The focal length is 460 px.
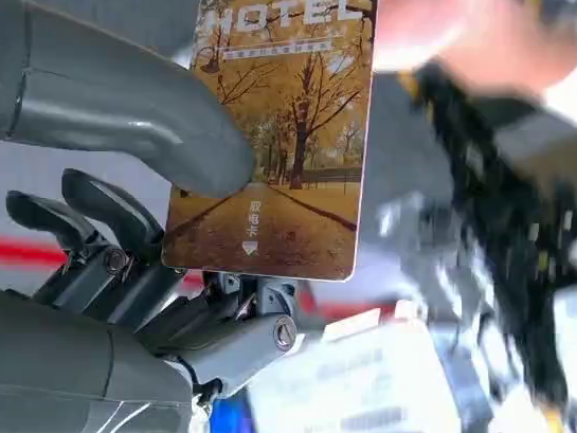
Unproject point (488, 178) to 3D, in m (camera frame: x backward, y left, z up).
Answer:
(-1.897, -0.792, 0.150)

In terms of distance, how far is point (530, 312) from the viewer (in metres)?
1.741

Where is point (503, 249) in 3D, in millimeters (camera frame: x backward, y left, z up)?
(-1826, -823, -128)

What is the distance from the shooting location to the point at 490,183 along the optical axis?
1891mm

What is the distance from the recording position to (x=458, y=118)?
1933 mm

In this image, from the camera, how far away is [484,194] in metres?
1.884

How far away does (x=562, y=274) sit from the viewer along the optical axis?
1757 mm

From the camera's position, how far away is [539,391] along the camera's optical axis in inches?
64.73

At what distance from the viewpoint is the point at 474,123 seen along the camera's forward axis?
6.311 ft

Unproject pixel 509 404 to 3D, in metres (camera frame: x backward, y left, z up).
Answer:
(-1.653, -0.780, -0.669)

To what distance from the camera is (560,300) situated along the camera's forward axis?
1682 millimetres

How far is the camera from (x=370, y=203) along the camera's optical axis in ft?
9.923
